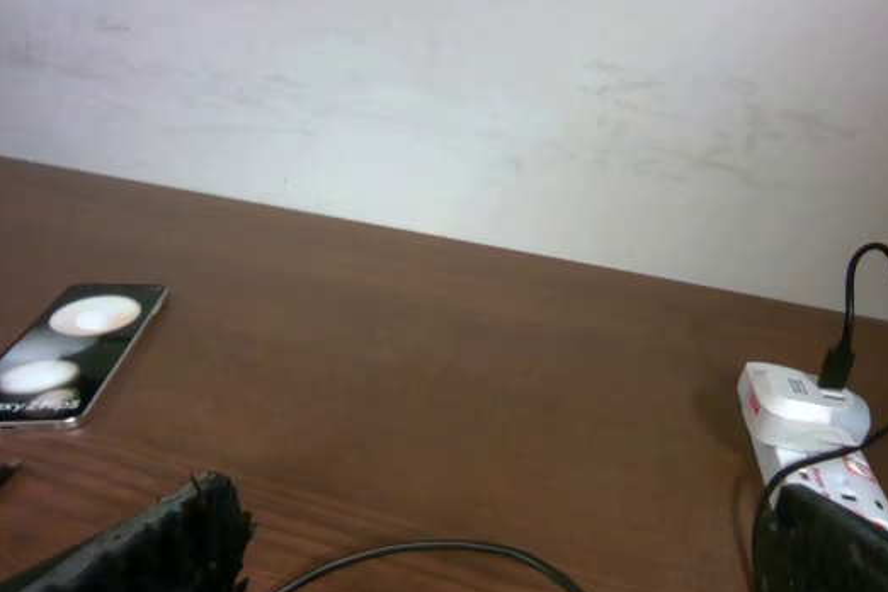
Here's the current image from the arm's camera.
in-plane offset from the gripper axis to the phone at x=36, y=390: Left by 29 centimeters; down by 11 centimeters.
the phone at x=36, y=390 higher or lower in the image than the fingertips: Higher.
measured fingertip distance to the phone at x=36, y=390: 37 centimeters.
